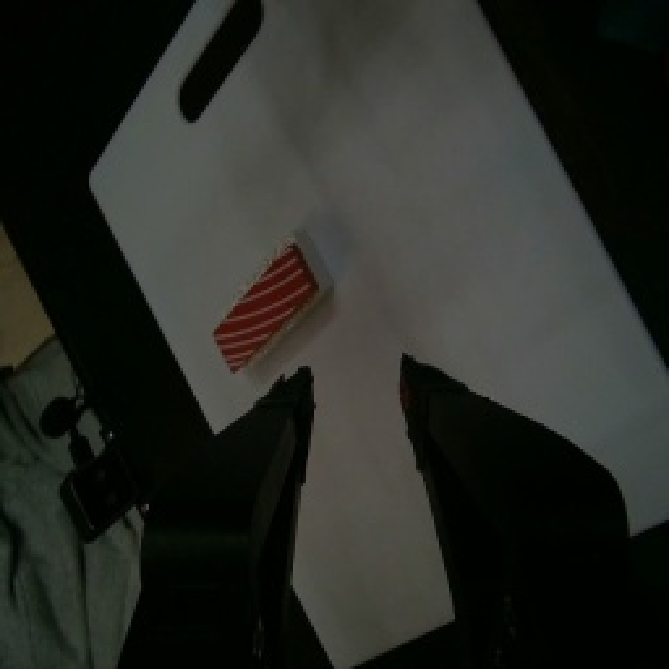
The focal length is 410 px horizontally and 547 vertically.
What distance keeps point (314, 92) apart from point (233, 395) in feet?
0.569

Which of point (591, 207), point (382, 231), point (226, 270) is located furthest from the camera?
point (226, 270)

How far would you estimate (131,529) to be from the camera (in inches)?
23.09

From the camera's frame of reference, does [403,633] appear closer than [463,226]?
No

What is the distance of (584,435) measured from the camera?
0.762 feet

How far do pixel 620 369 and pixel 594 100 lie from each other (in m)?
0.108

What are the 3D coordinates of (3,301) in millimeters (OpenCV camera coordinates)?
(-1188, -84, 1448)

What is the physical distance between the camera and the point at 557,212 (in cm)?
22.3

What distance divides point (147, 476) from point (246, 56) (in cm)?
27.5

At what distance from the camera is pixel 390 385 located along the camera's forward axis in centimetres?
26.9

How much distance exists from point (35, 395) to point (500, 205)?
0.837m

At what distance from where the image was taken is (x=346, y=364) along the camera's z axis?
0.278m

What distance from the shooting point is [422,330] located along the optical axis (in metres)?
0.257

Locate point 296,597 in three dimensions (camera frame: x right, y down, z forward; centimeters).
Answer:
(-3.2, 15.6, 32.2)

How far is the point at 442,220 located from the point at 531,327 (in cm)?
6.9

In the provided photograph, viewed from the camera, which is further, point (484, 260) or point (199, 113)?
point (199, 113)

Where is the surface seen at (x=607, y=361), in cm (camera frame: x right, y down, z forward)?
(14.9, 1.2, 22.4)

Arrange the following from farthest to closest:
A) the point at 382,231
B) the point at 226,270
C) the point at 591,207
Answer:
the point at 226,270 > the point at 382,231 > the point at 591,207

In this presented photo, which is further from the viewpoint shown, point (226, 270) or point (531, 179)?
point (226, 270)

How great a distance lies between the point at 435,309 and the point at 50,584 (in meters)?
0.712

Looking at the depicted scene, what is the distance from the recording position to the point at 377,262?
26.1 centimetres

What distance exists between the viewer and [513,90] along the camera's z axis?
223mm

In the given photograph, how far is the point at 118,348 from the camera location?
0.355 meters
